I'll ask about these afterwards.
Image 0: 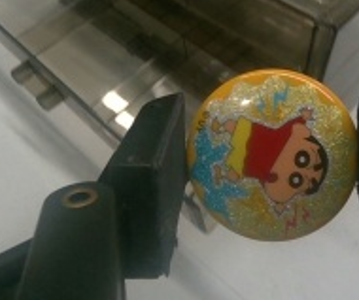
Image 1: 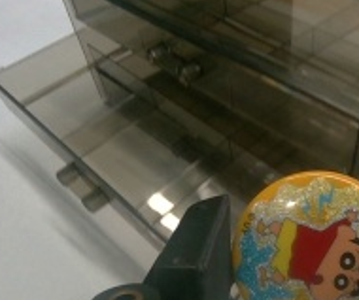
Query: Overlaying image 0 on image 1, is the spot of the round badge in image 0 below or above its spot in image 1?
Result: above
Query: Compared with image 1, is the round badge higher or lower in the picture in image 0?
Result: higher
